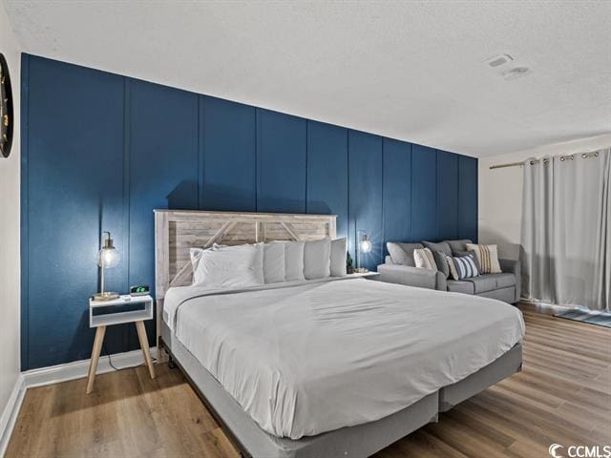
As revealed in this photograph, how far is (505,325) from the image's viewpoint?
7.37ft

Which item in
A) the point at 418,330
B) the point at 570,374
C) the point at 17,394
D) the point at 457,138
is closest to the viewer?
the point at 418,330

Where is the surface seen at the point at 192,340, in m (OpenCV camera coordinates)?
(-0.73, 0.72, 2.15)

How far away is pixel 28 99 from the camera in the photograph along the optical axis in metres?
2.65

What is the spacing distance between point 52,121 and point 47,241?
0.99 m

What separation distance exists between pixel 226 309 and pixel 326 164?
2.73 m

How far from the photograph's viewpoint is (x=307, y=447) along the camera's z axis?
1318mm

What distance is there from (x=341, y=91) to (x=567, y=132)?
3.46m

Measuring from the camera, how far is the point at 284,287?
311 centimetres

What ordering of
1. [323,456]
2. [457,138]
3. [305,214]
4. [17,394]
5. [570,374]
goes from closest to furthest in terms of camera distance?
[323,456] → [17,394] → [570,374] → [305,214] → [457,138]

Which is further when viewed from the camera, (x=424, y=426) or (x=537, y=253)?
(x=537, y=253)

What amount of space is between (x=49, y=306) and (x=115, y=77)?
6.76 feet

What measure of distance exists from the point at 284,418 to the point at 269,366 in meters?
0.20

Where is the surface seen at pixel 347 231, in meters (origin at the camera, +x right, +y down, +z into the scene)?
(0.60, 0.03, 4.67)

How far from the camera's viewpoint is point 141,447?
1.87m

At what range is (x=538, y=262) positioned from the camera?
5391mm

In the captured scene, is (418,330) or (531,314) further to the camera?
(531,314)

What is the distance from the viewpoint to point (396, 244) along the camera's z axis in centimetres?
491

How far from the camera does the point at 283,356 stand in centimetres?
148

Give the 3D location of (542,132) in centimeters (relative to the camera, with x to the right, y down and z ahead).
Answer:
(326, -133, 457)

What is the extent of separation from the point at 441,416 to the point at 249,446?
137 centimetres

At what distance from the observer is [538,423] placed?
211 centimetres

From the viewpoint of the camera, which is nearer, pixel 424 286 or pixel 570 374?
pixel 570 374
